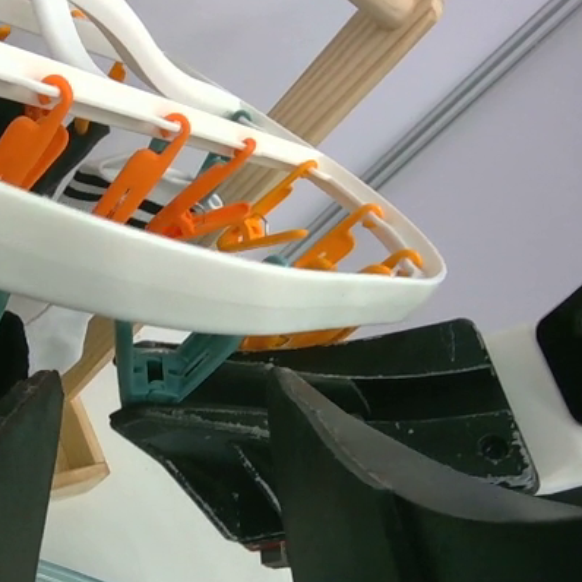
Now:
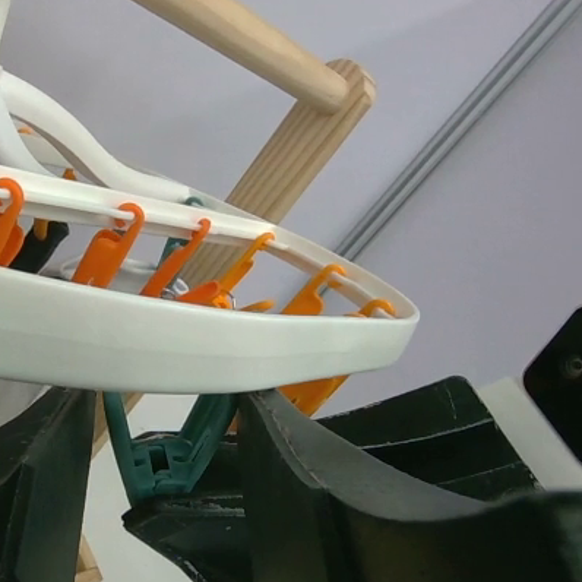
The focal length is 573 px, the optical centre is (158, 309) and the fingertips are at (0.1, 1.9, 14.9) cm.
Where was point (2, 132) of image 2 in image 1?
[57, 20]
